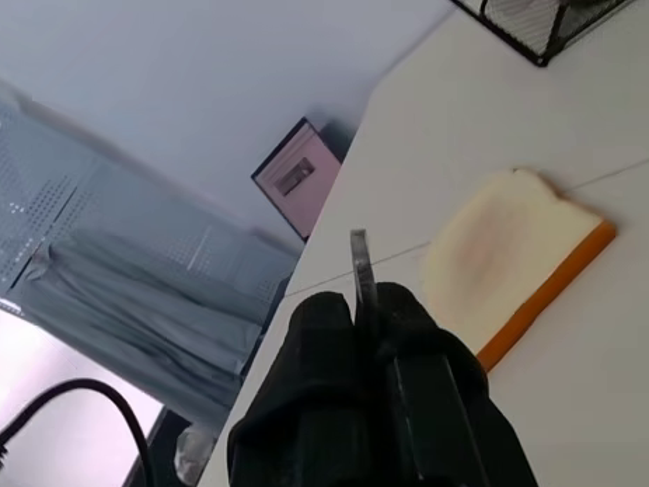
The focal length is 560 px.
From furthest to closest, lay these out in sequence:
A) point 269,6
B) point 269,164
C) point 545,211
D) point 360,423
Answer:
point 269,164 > point 269,6 > point 545,211 > point 360,423

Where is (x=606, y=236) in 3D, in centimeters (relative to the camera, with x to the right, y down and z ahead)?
(13.8, -0.3, 27.7)

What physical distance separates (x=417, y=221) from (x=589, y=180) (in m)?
0.193

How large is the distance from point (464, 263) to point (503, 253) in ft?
0.129

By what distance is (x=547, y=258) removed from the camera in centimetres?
29.6

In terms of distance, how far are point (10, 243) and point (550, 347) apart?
58.51 inches

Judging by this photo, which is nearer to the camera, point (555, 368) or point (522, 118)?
point (555, 368)

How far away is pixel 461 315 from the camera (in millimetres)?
342

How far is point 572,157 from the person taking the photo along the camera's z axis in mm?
342

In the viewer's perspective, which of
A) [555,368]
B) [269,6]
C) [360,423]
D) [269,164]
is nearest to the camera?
[360,423]

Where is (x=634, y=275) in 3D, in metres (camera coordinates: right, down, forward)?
(0.138, 0.015, 0.252)

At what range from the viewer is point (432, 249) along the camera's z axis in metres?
0.427

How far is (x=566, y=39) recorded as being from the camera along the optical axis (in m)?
0.422

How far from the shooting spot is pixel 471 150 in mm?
473

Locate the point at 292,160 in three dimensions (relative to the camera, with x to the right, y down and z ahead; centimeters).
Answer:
(-7.0, -17.7, 118.9)

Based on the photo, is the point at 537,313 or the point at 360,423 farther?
the point at 537,313

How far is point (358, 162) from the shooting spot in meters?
0.773

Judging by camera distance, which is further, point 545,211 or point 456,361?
point 545,211

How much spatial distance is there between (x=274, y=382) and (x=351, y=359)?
10 millimetres

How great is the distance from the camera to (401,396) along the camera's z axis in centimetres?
6.4

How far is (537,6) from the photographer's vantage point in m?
0.476

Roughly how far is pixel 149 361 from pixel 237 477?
1.493 m
